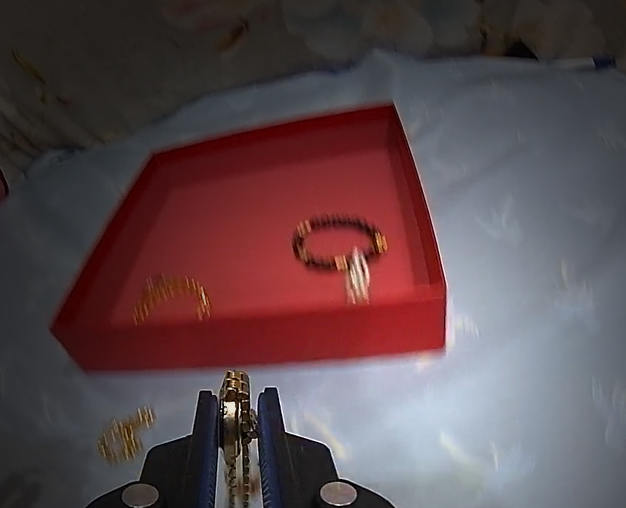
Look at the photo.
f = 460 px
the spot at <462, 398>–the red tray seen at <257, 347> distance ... 115 mm
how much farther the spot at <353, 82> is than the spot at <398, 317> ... 270 mm
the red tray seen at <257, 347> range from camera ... 252 mm
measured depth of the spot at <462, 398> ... 223 mm
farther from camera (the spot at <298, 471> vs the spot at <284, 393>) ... the spot at <284, 393>
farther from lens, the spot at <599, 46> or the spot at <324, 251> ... the spot at <599, 46>
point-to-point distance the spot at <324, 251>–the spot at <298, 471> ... 253 mm
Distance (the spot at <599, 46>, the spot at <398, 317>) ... 485 mm
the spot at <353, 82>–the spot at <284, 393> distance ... 376 mm
